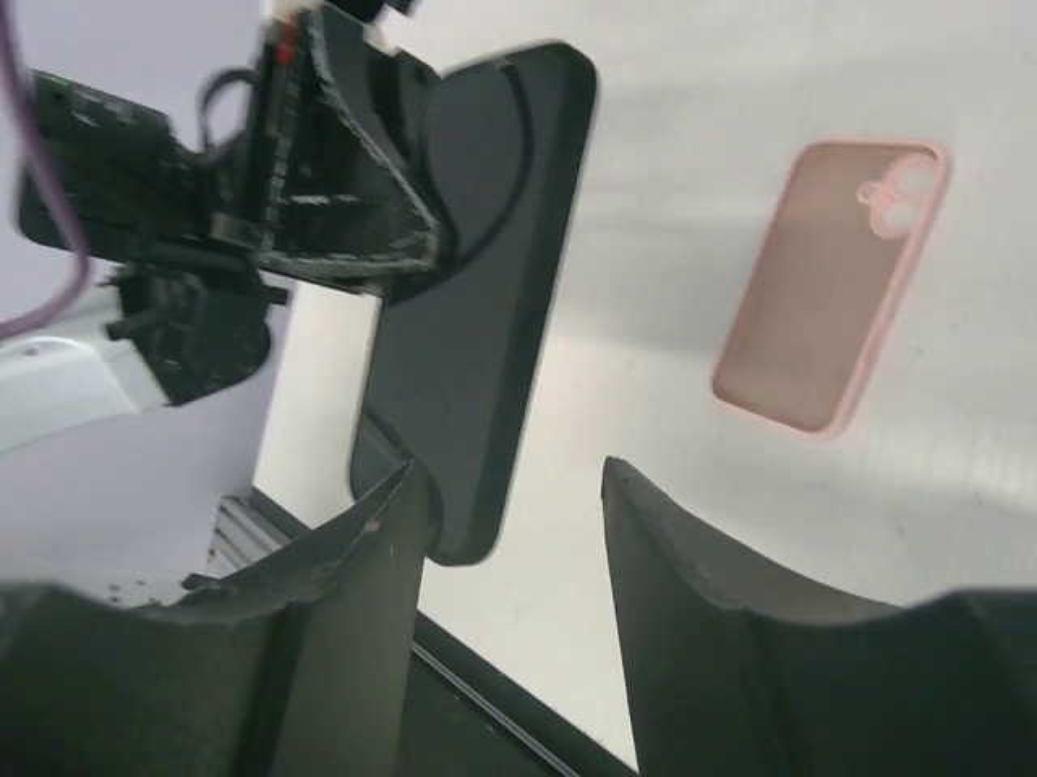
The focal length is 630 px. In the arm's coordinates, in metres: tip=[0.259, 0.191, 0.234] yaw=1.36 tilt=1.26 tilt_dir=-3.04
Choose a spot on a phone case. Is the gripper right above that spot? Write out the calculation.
Phone case: at (851, 219)
Spot straight below the gripper: (839, 514)
Error right in the image ~ 0.026 m
Error up in the image ~ 0.147 m
Image right, in the arm's axes = (cos(yaw), sin(yaw)) = (cos(1.36), sin(1.36)) = (0.209, 0.978)
Image up, in the arm's axes = (-sin(yaw), cos(yaw)) = (-0.978, 0.209)
Move = error right * image right + error up * image up = 0.026 * (0.209, 0.978) + 0.147 * (-0.978, 0.209) = (-0.138, 0.056) m
New position = tip + move = (0.259, 0.191) + (-0.138, 0.056) = (0.121, 0.247) m
Length of the move = sqrt((-0.138)**2 + 0.056**2) = 0.149 m
Lined up (within 0.02 m)? 0.149 >= 0.02, so no
